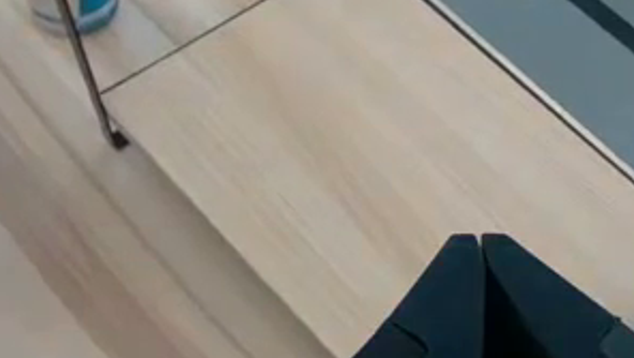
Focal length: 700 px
> What's the range from the camera to the shelf seen at x=382, y=93?
16.1 inches
> Please report the distance between the lens and point x=270, y=281.
14.0 inches
> What is the direct line distance between point x=270, y=281 and the shelf seen at x=382, y=93?
5.1 inches
